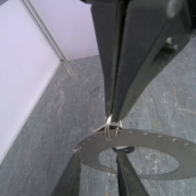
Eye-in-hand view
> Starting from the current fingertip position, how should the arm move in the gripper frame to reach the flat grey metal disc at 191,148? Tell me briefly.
0.073 m right, 0.001 m up and 0.008 m forward to get there.
